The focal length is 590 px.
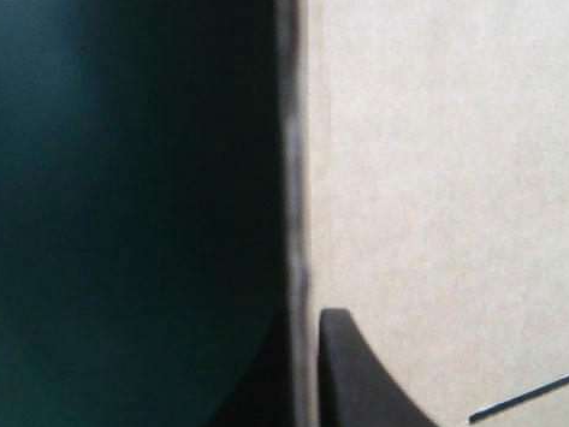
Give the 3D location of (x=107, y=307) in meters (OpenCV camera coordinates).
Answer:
(-0.042, 0.022, 0.145)

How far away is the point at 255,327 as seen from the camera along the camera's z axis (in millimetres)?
163

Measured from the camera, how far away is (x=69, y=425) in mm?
150

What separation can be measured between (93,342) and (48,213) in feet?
0.112

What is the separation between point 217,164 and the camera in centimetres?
14.5

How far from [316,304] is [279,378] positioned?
0.264 feet

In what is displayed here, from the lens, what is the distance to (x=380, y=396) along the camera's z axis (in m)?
0.084

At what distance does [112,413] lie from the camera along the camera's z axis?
15.4cm

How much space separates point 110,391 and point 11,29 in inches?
3.44

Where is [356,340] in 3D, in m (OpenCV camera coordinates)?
(0.012, 0.022, 0.101)

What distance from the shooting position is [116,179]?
13.6cm

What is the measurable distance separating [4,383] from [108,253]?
37mm

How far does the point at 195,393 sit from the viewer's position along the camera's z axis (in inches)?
6.38

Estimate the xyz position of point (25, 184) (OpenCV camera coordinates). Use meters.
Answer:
(-0.055, -0.006, 0.129)

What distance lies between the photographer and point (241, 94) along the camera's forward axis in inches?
5.58

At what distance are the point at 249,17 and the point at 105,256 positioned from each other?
0.213ft

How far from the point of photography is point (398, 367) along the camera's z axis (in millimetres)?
190
